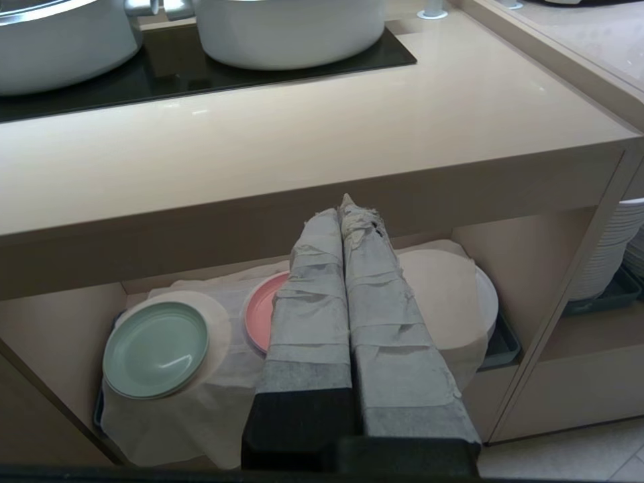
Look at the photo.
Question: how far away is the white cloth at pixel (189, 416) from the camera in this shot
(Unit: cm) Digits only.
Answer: 73.3

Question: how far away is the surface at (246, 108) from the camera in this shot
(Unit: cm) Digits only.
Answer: 57.6

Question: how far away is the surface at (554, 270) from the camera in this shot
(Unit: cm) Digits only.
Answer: 67.1

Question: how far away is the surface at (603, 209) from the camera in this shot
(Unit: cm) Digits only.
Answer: 55.9

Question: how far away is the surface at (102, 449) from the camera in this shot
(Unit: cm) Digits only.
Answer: 74.2

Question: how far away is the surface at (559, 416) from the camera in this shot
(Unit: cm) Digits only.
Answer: 103.2

